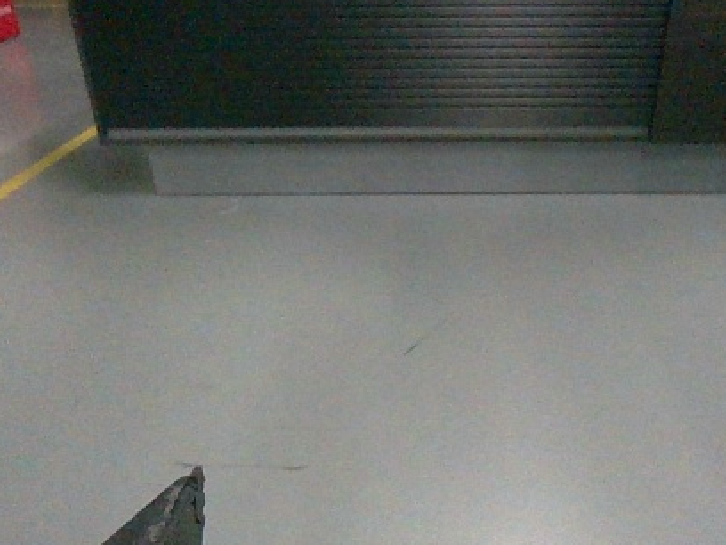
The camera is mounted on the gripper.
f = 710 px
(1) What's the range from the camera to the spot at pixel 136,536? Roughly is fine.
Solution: 9 cm
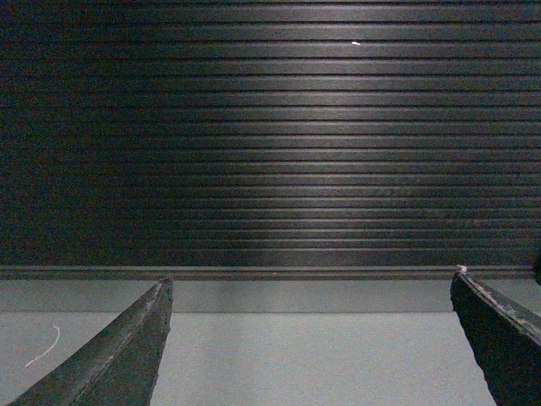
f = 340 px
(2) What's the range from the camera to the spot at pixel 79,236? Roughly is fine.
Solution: 61 cm
